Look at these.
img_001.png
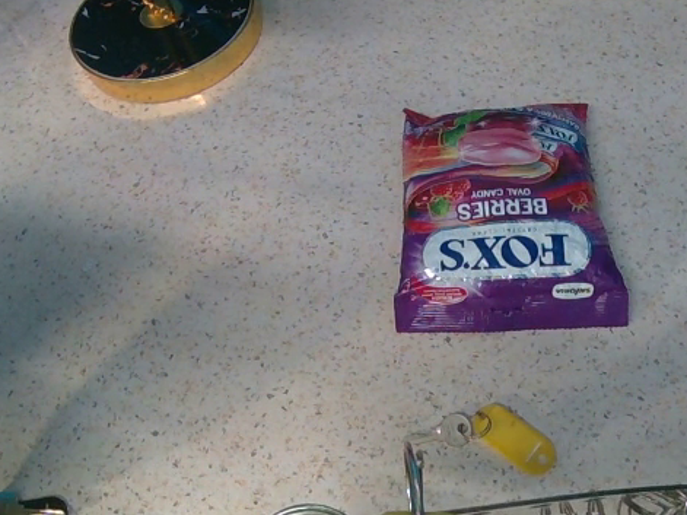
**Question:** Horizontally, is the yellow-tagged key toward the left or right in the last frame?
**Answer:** Right.

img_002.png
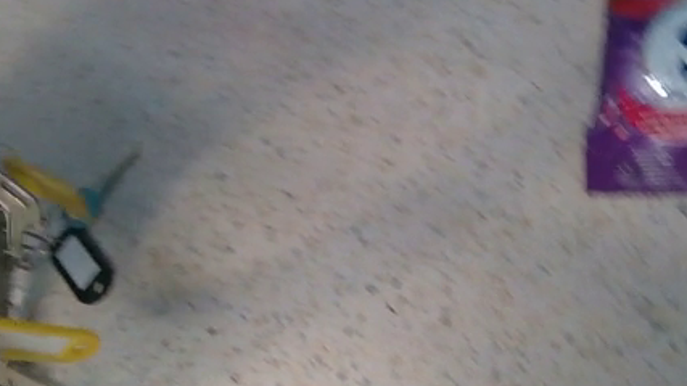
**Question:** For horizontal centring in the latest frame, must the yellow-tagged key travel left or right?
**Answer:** Right.

